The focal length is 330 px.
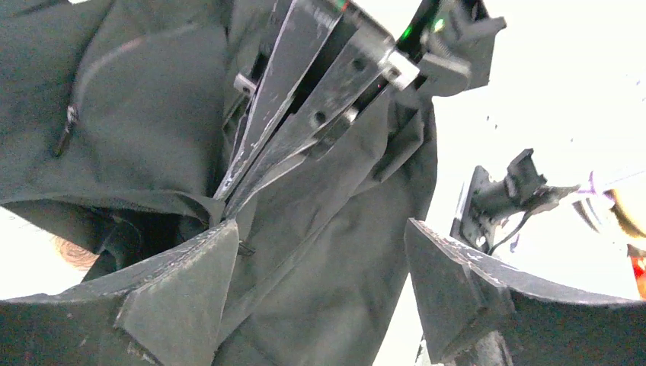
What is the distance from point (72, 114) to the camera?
269 millimetres

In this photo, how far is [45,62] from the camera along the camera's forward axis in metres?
0.272

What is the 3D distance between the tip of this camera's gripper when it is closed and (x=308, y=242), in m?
0.194

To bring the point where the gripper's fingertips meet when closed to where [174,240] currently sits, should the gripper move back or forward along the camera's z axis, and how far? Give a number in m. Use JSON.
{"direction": "forward", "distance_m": 0.110}

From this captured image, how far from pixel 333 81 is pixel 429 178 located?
0.357m

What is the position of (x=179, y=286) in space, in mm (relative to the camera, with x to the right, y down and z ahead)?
(-40, 27, 89)

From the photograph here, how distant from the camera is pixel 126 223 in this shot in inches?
9.58

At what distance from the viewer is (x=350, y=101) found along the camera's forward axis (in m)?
0.164

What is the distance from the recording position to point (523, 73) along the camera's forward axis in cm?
71.3

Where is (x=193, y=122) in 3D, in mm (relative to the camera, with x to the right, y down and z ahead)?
(-122, -59, 301)

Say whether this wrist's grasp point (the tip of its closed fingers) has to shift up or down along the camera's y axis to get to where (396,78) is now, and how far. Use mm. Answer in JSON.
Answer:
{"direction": "up", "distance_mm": 75}

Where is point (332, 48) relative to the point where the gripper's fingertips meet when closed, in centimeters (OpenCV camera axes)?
(0.6, -8.7, 1.1)

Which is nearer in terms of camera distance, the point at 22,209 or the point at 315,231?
the point at 22,209

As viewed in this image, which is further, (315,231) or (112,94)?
(315,231)

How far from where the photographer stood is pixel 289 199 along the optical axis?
1.126 feet

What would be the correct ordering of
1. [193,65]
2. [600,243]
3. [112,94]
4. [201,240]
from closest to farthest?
1. [201,240]
2. [112,94]
3. [193,65]
4. [600,243]

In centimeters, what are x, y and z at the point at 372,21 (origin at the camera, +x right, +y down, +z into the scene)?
(2.3, -7.8, 15.5)

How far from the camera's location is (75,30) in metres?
0.291

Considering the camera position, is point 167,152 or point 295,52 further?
point 167,152

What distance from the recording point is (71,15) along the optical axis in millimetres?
291

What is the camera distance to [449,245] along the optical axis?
10.8 cm

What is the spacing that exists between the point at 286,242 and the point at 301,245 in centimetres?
1.6

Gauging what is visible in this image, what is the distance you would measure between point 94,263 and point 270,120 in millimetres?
190

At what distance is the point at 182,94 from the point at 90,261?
0.537 feet

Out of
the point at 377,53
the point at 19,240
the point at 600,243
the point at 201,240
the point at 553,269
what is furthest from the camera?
the point at 600,243

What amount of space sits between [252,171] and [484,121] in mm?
725

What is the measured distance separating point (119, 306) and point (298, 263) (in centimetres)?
26.8
